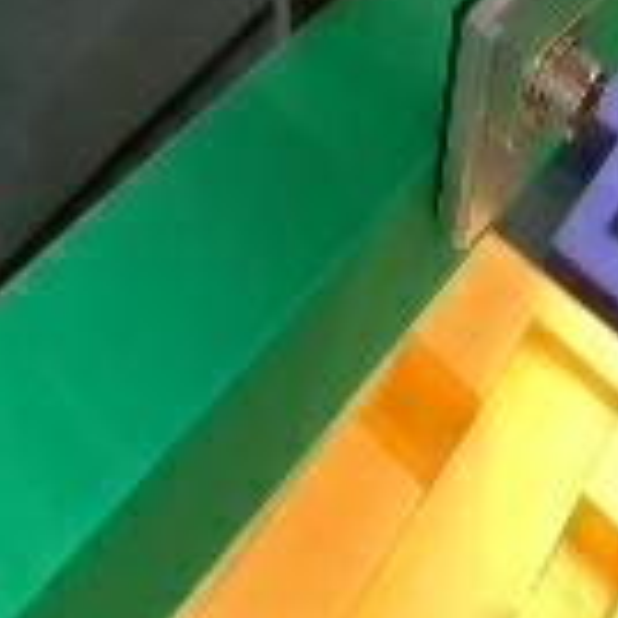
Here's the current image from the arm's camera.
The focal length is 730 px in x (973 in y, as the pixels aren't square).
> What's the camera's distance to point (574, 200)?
34.8 cm
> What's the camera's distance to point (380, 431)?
27.3 cm
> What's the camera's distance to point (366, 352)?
13.7 cm
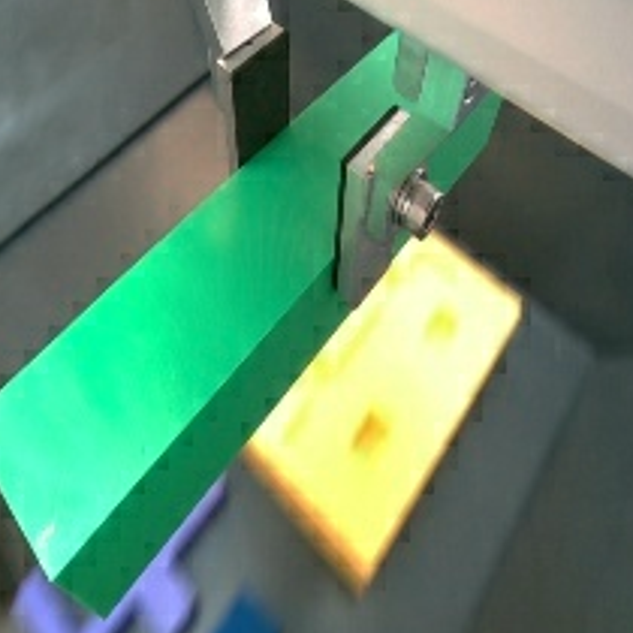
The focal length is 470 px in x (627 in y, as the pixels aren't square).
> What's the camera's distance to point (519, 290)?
50.7 cm
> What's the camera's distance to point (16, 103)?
50.5 cm
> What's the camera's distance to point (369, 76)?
17.7 cm
